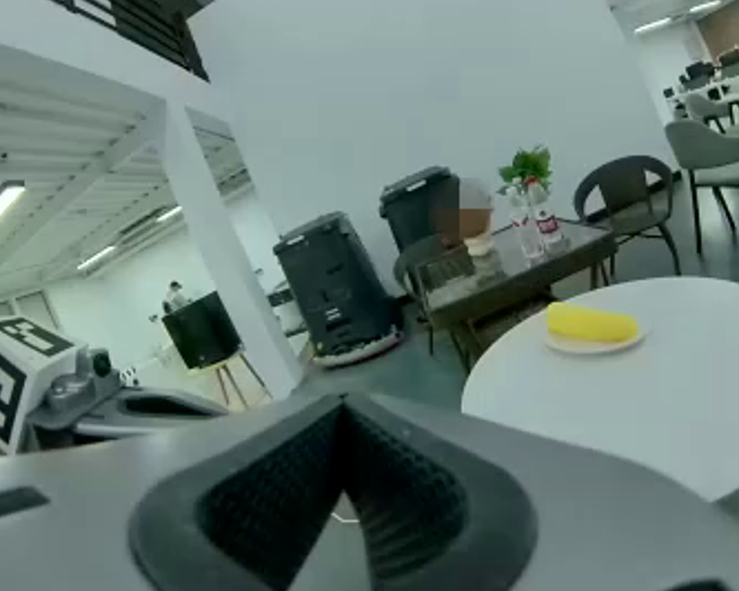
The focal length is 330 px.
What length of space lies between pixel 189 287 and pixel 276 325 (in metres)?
3.079

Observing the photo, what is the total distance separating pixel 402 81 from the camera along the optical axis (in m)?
2.447

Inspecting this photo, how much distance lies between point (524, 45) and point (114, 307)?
6.883m

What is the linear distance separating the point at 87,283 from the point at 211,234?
16.006 feet

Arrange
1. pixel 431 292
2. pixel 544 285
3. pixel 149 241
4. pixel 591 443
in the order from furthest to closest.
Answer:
1. pixel 149 241
2. pixel 431 292
3. pixel 544 285
4. pixel 591 443

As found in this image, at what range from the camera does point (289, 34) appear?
241.4 cm

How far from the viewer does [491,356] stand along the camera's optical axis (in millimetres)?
605

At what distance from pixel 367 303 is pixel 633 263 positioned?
1.809 meters

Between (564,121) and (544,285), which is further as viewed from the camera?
(564,121)

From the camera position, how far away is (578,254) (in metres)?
0.890

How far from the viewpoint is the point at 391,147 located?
102.64 inches

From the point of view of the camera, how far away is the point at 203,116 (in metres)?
2.425

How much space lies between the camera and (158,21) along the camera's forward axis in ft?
7.545

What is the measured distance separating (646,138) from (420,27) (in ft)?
7.564

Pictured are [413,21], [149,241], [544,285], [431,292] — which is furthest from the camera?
[149,241]

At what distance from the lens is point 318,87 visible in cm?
253.1

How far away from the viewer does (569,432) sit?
366 mm

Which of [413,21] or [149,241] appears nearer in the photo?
[413,21]

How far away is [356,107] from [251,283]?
1.693 m

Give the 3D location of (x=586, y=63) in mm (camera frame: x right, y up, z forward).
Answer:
(1988, 1966, 2252)

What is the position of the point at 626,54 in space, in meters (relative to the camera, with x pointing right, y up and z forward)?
(2.462, 2.110, 2.192)

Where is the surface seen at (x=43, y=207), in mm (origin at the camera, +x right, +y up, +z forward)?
(-3668, 838, 2717)

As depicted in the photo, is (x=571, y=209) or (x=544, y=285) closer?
(x=544, y=285)
